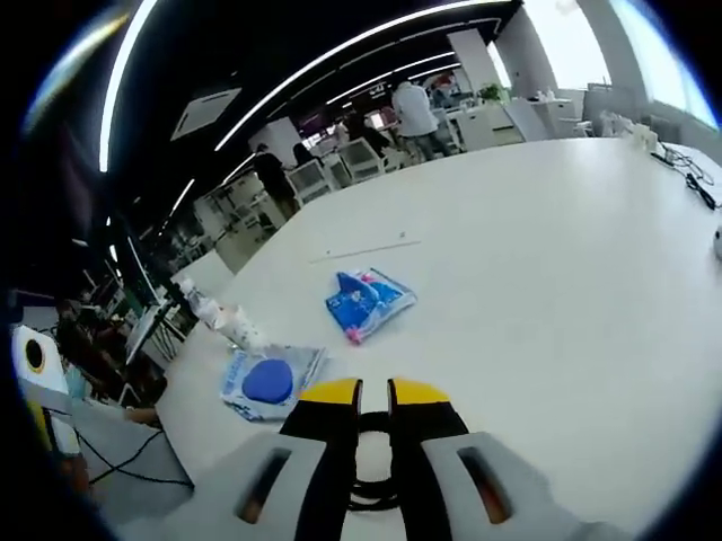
The white table at (542, 282) vs the blue disc at (271, 381): is the first one farther from the camera? Yes or no?
Answer:
no
What's the z-distance of pixel (465, 353) from the camera in millimetres?
Answer:
234
The thin stick at (384, 247) — depth in millimetres?
Answer:
487
From where the camera sits, does pixel (446, 216) lie nearer than pixel (372, 186)? Yes or no?
Answer:
yes
